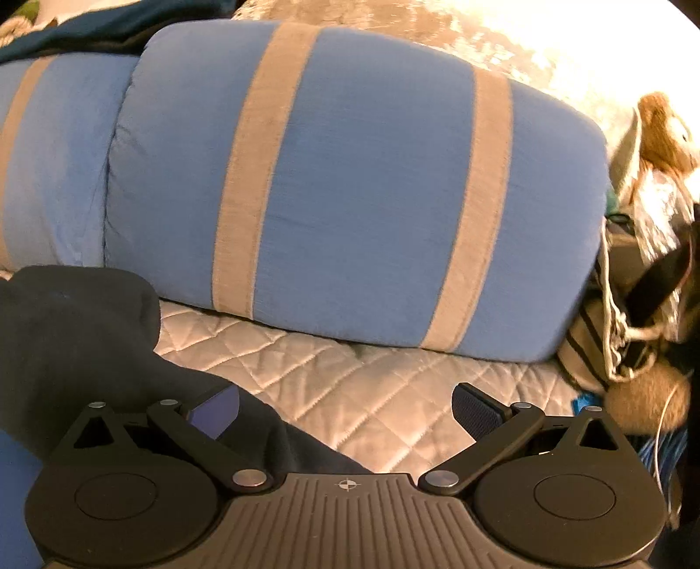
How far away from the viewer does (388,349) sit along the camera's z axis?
33.4 centimetres

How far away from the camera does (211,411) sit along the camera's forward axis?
0.319ft

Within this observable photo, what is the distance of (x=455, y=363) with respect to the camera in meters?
0.33

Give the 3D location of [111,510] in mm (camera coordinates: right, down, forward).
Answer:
(-42, 36, 37)

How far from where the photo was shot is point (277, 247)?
28.5 centimetres

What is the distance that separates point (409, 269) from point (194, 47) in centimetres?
31.9

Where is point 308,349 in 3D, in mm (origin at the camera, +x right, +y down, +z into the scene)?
(-39, 45, 317)

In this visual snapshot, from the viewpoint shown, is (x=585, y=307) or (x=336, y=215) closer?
(x=336, y=215)

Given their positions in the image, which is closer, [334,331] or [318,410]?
[318,410]

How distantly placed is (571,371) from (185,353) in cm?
43.9

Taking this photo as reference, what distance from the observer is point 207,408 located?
0.10m

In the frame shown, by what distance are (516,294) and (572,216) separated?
0.11 meters

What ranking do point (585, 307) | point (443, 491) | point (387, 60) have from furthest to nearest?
point (585, 307)
point (387, 60)
point (443, 491)

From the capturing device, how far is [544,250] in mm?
293

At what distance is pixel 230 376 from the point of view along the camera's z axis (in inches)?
10.85

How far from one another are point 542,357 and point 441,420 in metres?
0.19

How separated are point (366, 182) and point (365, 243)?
5.4cm

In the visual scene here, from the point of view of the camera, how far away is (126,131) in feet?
0.79

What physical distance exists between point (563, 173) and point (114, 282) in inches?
17.86

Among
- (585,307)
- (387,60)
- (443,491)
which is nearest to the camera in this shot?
(443,491)

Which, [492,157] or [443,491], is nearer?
[443,491]

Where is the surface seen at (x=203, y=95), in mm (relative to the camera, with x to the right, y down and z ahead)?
(-136, -195, 237)

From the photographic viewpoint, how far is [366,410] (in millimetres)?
262
